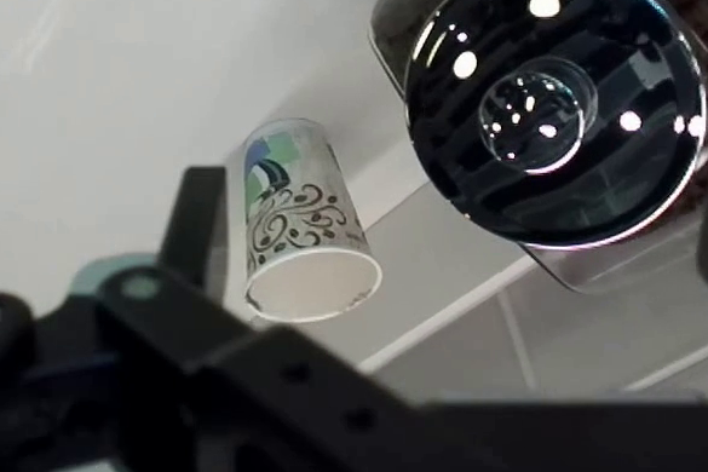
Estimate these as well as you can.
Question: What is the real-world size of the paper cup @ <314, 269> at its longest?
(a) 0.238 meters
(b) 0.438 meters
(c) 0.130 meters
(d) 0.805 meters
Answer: c

